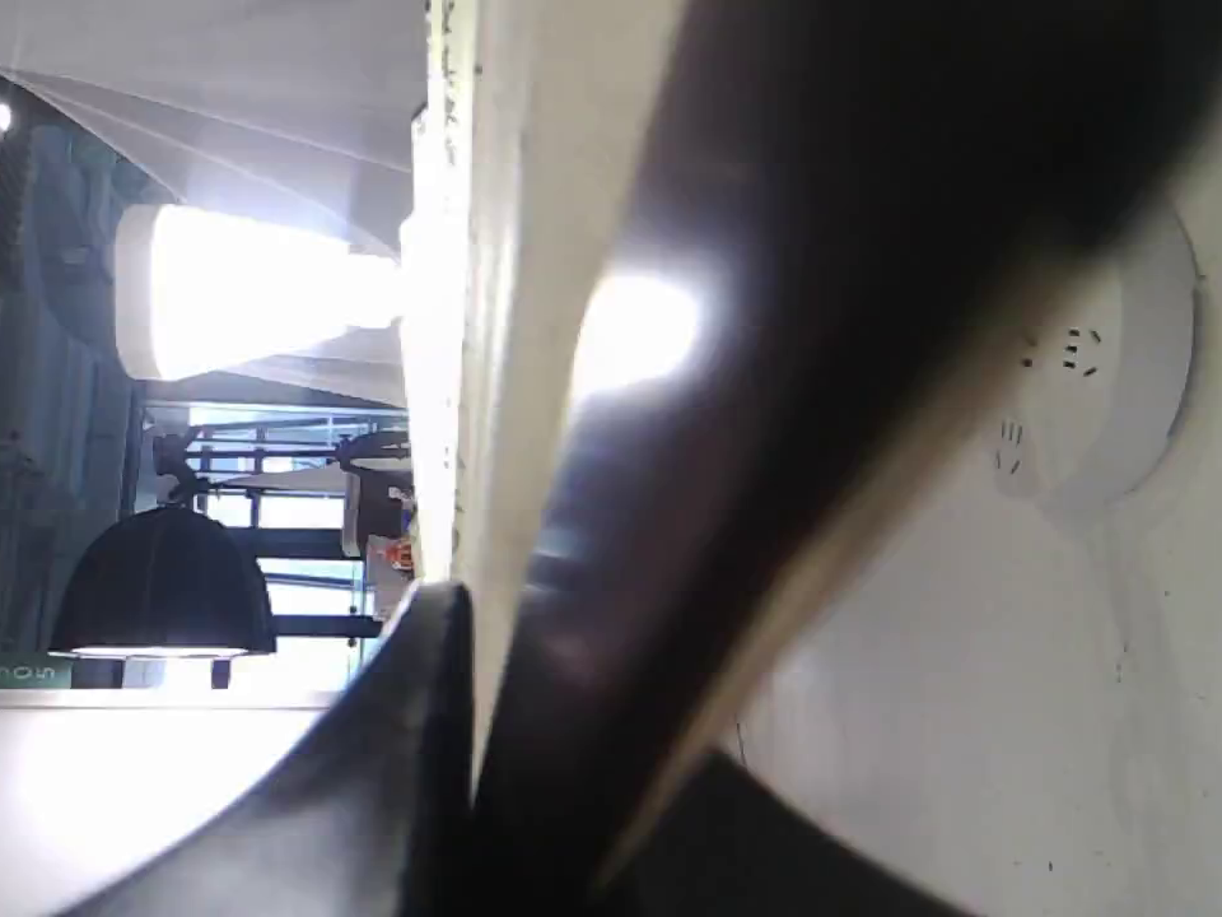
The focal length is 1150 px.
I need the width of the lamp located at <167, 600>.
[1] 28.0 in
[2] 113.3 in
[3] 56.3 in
1
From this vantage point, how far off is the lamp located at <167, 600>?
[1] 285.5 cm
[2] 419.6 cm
2
